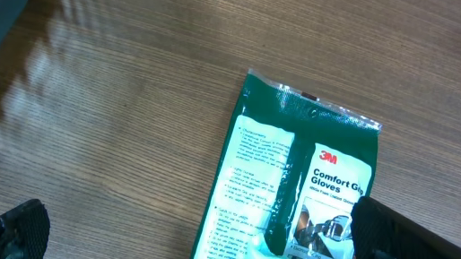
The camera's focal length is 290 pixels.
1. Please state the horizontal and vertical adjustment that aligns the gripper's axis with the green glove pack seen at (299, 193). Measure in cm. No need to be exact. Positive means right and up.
[8, -9]
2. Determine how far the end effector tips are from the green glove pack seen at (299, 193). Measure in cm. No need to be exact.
17
